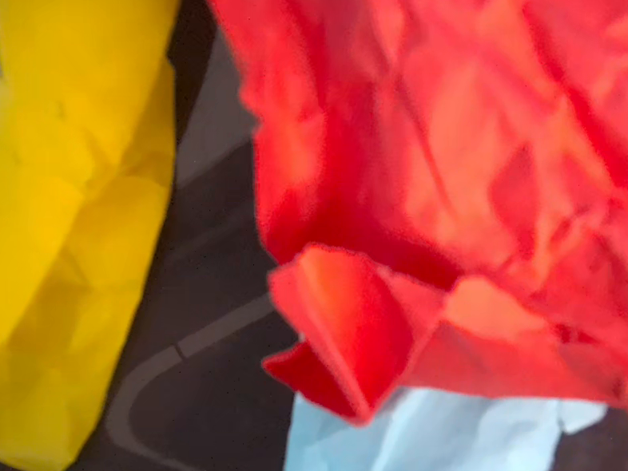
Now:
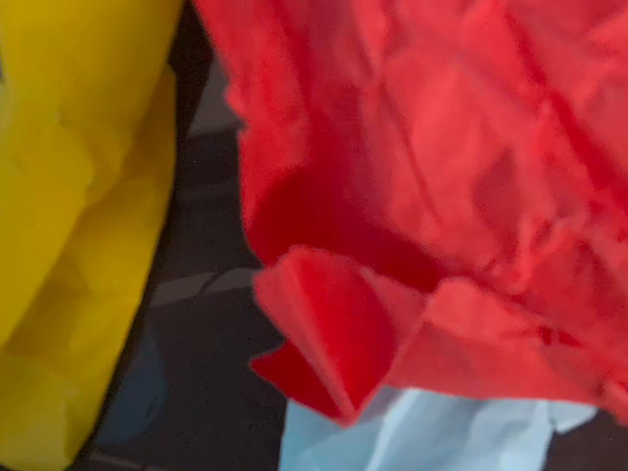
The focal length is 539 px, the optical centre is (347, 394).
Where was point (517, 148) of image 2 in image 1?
moved
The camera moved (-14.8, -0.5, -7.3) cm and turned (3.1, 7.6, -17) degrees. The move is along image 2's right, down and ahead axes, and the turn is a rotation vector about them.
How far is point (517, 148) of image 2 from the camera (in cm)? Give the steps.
Match in image 1: it moved, so can't triangulate
Depth ~ 5.8 cm
